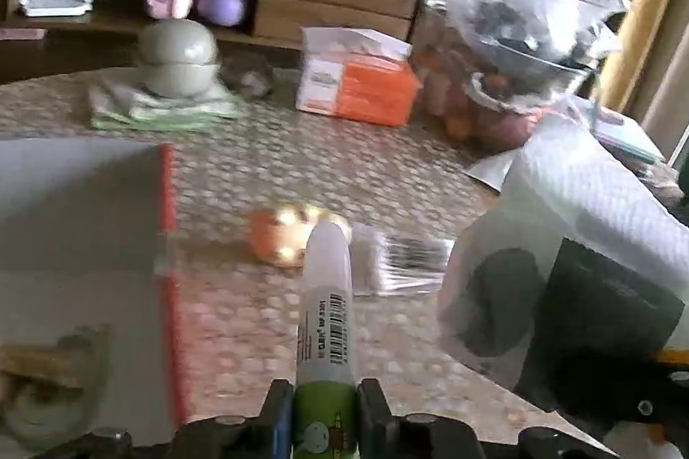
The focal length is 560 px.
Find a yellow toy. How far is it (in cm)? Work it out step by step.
Position in the image: (289, 235)
Edges: (297, 202), (297, 267)
Apparent size = 267 - 202 = 65 px
Physical size ~ 4.8 cm
Distance = focal length * physical size / apparent size = 560 * 4.8 / 65 = 41.4 cm
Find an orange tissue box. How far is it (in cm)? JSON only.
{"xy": [355, 80], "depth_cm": 60.6}
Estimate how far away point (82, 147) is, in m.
0.313
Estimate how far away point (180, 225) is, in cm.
44.0
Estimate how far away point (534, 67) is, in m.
0.592
